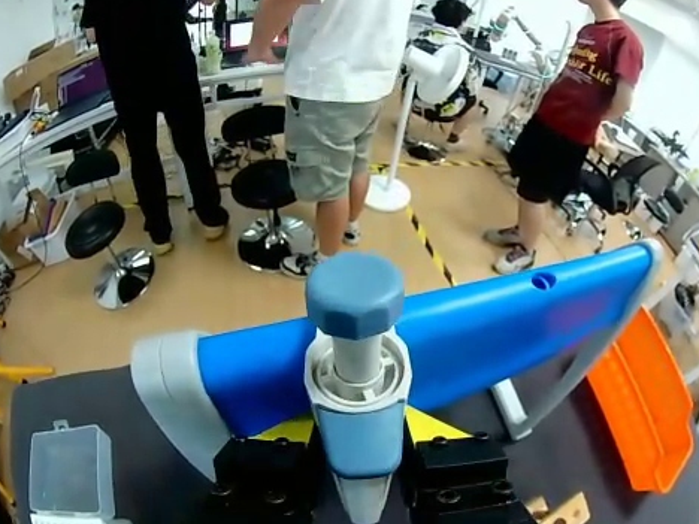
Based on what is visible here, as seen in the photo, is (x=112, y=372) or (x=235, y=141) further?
(x=235, y=141)

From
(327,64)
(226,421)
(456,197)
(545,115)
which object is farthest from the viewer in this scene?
(456,197)

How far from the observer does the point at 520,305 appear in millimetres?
110

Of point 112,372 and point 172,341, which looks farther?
point 112,372

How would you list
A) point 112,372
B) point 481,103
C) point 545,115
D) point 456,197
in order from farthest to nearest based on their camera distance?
point 481,103
point 456,197
point 545,115
point 112,372

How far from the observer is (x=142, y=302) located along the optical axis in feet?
4.06

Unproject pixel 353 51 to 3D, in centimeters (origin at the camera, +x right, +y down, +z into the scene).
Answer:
(0.6, -56.5, 71.1)

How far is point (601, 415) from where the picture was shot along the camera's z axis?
1.054ft

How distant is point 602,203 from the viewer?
5.310 ft

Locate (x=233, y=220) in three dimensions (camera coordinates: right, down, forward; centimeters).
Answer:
(-61.7, -23.1, 161.1)

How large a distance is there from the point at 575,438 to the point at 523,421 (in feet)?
0.40

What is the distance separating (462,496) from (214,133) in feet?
8.86

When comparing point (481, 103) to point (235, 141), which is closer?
point (235, 141)

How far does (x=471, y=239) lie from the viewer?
1.68 meters

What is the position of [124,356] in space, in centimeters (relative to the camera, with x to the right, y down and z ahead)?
(-96.9, 37.6, 106.5)

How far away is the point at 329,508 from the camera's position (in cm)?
24.9

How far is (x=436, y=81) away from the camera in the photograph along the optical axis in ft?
3.97

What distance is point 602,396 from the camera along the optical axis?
1.074ft

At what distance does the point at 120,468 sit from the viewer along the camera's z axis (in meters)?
0.23

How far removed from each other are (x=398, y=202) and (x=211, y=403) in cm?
174.1

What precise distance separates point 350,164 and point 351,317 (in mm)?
981

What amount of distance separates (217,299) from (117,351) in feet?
1.76

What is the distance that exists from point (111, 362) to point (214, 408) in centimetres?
142.7
